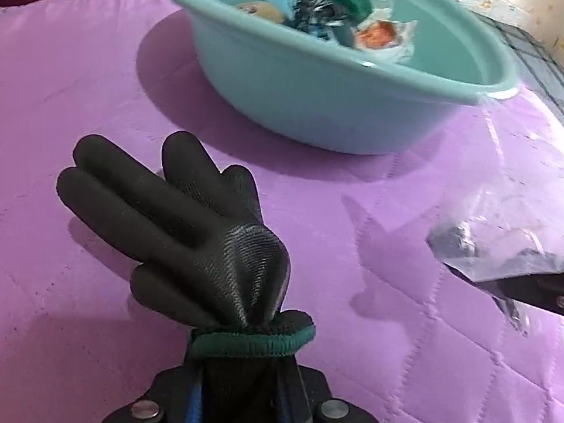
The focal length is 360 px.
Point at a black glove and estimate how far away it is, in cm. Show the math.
Position in the image: (211, 269)
Edge pixels: (156, 311), (280, 241)
Size in pixels = √((280 − 156)² + (311 − 241)²) = 142 px
Physical size ≈ 4.9 cm
Depth = focal length × physical size / size in pixels = 360 × 4.9 / 142 = 12.4 cm
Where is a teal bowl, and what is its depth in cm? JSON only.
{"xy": [322, 95], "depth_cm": 16.5}
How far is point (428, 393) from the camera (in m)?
0.161
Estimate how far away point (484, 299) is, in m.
0.190
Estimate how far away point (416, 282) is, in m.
0.191
